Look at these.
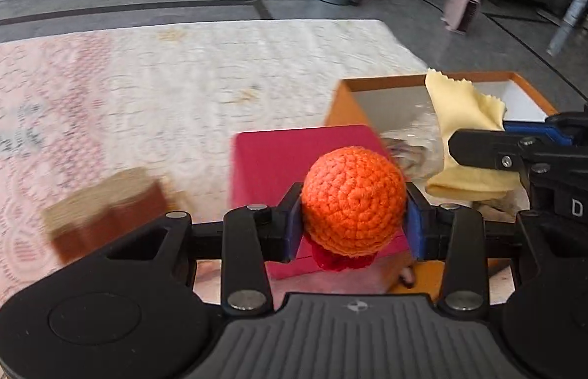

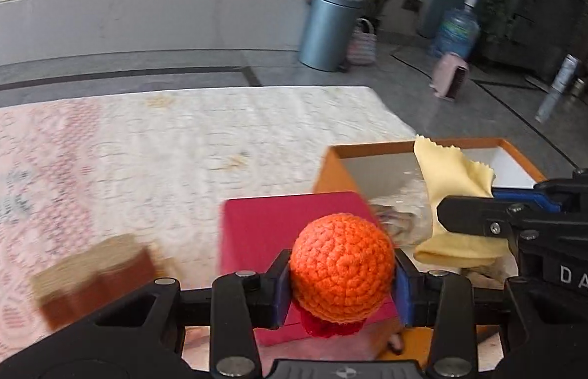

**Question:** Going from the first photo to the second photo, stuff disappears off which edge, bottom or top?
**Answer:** Bottom

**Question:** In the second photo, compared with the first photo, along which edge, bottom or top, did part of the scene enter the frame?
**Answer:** Top

